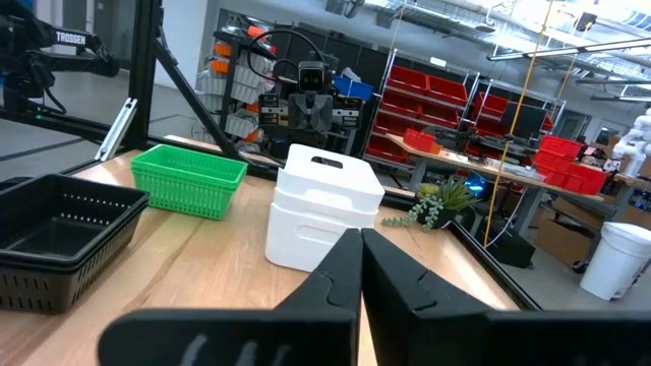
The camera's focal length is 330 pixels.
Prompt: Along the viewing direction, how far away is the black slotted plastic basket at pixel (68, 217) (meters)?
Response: 0.373

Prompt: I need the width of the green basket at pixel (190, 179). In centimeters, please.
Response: 14.3

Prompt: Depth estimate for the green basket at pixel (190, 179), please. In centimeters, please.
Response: 45.7

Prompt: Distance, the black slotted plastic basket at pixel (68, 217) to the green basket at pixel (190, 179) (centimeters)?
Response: 14.3

